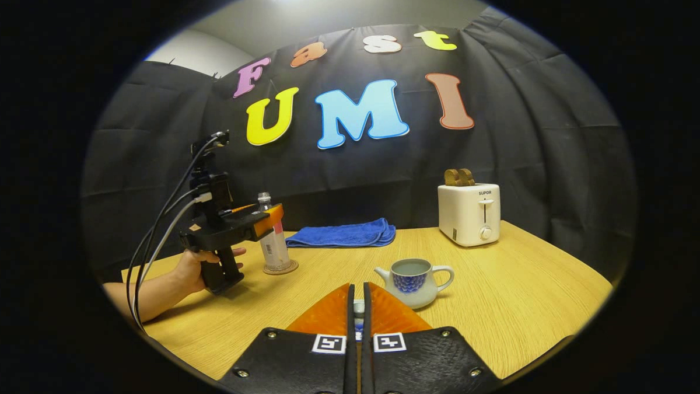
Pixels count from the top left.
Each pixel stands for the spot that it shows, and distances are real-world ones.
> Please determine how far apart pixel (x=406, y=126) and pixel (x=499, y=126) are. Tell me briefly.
Around 40.1 cm, point to point.
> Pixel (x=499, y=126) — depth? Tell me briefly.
Estimated at 51.7 cm.
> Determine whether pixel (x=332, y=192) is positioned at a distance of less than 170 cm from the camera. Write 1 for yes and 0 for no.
1
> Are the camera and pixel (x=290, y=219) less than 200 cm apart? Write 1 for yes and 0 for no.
1
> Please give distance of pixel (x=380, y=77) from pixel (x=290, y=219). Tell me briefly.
78.6 cm
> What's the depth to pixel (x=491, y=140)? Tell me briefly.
Somewhere near 54.2 cm.
